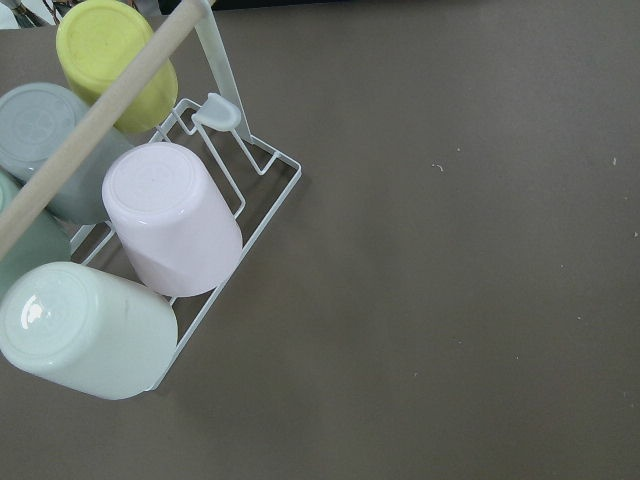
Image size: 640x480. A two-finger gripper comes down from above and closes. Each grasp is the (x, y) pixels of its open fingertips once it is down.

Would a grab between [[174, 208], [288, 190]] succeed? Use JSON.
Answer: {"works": false, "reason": "misses"}

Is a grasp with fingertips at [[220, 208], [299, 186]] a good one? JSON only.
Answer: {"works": false, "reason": "misses"}

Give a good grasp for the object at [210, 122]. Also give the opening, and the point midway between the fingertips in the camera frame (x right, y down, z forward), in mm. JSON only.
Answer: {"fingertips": [[186, 147], [261, 122]], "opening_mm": 49, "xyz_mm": [-60, -67, 289]}

